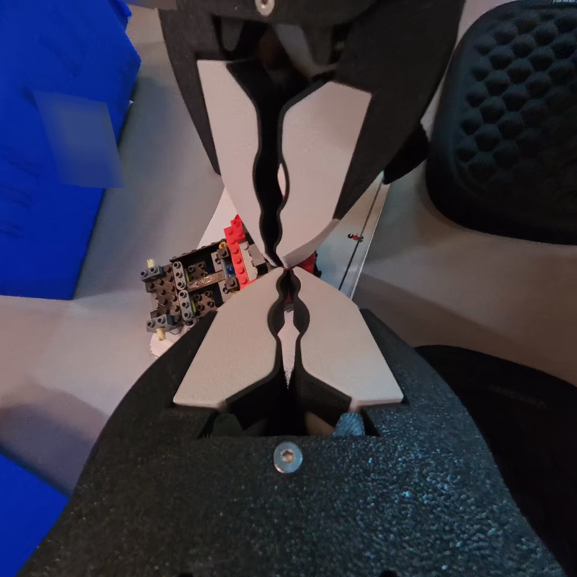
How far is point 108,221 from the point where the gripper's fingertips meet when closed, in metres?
0.195

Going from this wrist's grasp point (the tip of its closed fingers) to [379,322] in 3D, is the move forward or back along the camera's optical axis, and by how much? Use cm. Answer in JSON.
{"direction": "back", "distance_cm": 5.5}

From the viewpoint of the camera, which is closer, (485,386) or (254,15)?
(254,15)

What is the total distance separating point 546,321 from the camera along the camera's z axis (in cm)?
14.2

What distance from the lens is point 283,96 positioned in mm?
89

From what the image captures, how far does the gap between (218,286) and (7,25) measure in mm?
207

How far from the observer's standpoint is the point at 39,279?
186mm

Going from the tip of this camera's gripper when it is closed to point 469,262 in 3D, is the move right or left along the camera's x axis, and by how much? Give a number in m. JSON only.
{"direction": "right", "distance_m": 0.118}

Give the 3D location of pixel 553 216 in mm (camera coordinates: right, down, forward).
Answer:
(153, -42, 140)

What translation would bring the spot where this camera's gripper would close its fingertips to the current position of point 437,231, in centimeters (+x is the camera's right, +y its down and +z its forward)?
(10.3, -3.0, 2.2)

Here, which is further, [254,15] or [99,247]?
[99,247]

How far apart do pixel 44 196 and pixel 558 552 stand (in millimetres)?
360

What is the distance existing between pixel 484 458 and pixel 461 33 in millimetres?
305

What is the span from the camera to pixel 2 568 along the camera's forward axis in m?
0.114

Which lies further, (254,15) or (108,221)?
(108,221)

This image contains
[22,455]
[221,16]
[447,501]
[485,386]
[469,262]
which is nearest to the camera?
[447,501]

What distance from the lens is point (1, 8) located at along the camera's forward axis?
0.485 ft

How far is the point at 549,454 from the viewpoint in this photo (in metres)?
0.113

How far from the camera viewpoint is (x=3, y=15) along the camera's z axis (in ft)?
0.489

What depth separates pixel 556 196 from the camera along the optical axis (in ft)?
0.461

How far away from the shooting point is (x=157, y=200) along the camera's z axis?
0.222 m

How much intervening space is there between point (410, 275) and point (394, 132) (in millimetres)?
115

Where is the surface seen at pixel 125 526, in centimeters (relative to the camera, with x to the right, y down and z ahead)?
(-2.8, 4.1, 4.1)

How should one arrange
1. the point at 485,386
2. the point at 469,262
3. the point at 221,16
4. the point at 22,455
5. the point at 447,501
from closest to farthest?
1. the point at 447,501
2. the point at 221,16
3. the point at 485,386
4. the point at 469,262
5. the point at 22,455

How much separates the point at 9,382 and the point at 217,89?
0.287 metres

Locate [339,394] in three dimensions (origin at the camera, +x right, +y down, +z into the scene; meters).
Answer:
(0.014, 0.029, 0.065)

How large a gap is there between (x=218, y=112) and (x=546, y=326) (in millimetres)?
204
